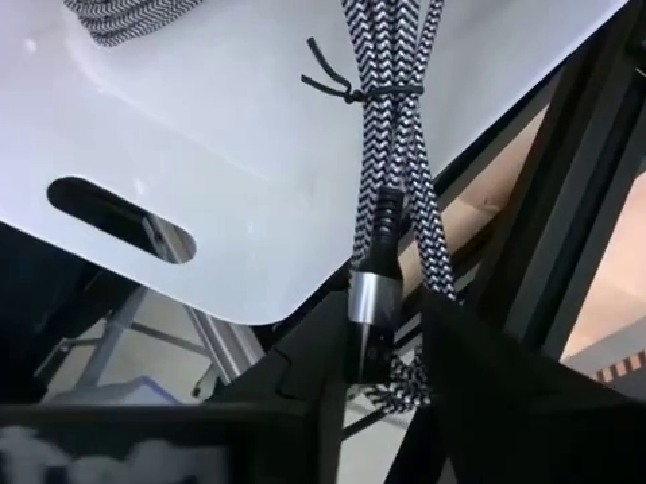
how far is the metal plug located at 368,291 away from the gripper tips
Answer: 16 millimeters
